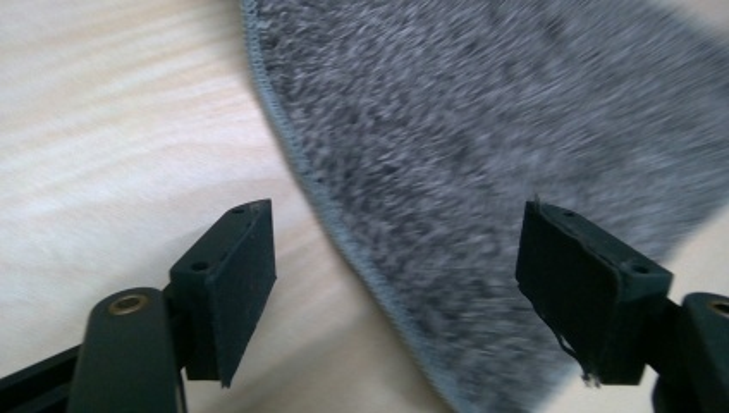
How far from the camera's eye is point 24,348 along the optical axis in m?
0.091

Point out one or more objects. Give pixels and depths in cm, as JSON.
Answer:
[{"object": "cloth", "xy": [482, 155], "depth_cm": 14.6}, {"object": "desk", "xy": [110, 121], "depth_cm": 11.7}]

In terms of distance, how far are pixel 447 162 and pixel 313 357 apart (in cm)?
8.0

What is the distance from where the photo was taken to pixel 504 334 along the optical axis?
108 millimetres

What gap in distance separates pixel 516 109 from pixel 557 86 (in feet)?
0.116

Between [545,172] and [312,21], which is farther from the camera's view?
[545,172]

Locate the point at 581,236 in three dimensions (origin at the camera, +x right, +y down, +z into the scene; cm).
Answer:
(4.7, 0.6, 8.0)

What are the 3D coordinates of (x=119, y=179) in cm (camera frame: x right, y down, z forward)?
(-7.4, -0.8, 11.2)

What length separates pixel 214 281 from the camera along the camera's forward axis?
0.207ft

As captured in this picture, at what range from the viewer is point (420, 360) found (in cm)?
11.2

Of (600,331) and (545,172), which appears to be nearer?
(600,331)

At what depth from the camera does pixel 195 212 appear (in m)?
0.115

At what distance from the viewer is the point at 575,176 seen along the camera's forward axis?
16.7 cm

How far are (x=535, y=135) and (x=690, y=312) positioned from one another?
12.0 centimetres

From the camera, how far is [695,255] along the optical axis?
17.5cm

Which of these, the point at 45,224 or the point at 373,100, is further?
the point at 373,100

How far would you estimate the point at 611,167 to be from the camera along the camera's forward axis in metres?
0.177

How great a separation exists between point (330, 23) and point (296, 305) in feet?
0.345
